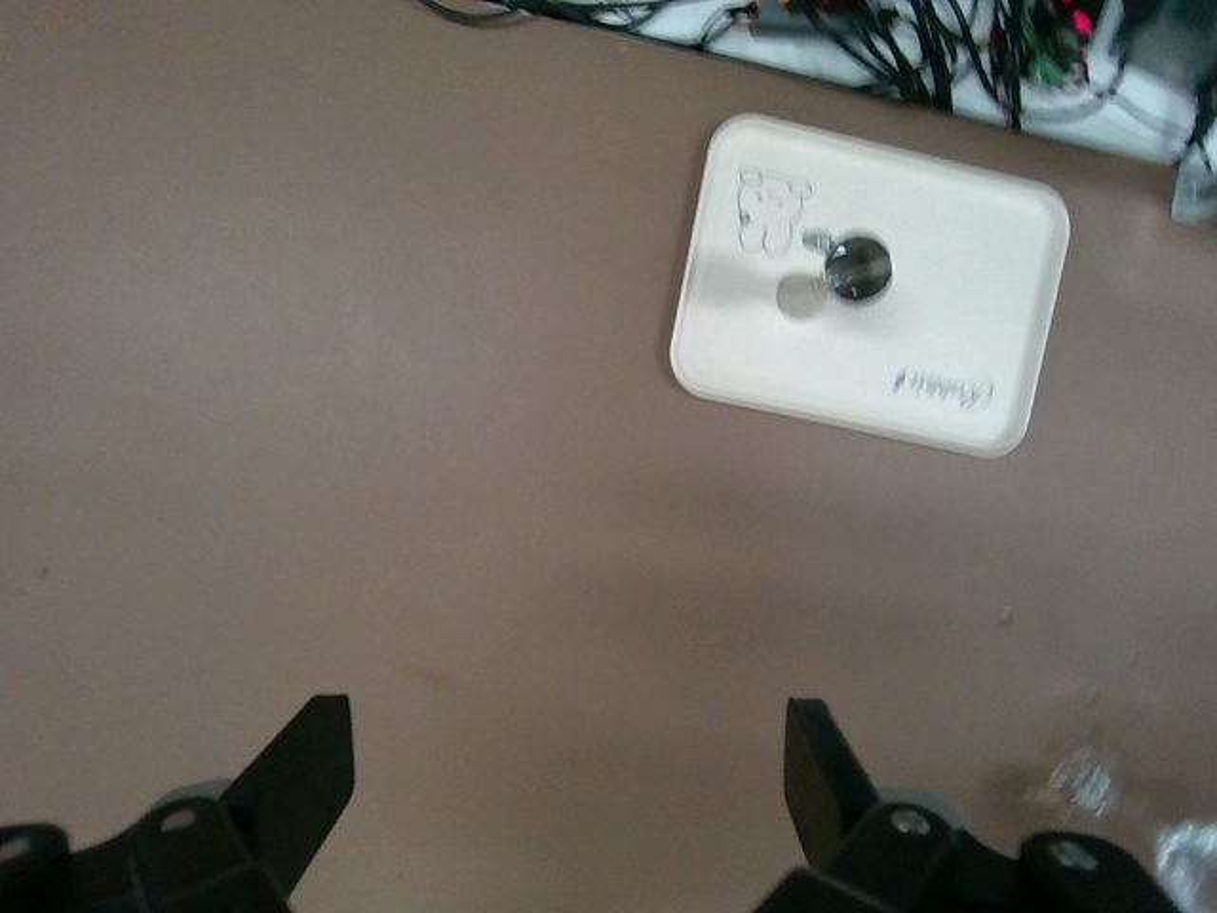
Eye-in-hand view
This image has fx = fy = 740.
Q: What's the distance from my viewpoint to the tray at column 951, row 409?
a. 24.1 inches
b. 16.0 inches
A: a
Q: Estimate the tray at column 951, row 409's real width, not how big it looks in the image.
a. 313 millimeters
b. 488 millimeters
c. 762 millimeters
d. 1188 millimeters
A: a
